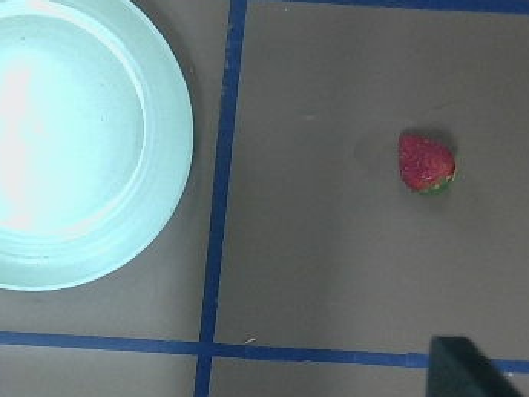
Q: How much do the fingers need to go left or right to get in line with the pale mint-green plate at (26, 135) in cm? Answer in JSON. Count right as positive.
A: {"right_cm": -9.8}
Q: Along the approach vector, what's the offset from the TCP to the pale mint-green plate at (26, 135) in cm? Answer in JSON.
A: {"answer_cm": 28.0}
